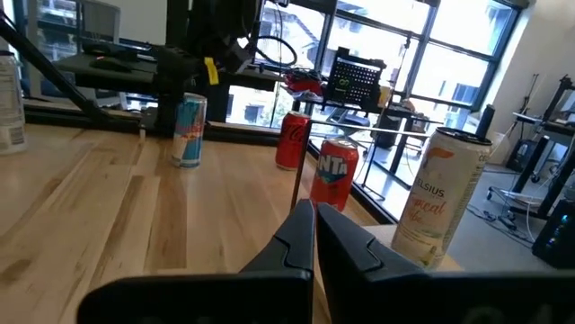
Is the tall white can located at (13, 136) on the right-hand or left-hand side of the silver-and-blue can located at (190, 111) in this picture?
left
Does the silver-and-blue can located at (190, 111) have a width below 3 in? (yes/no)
yes
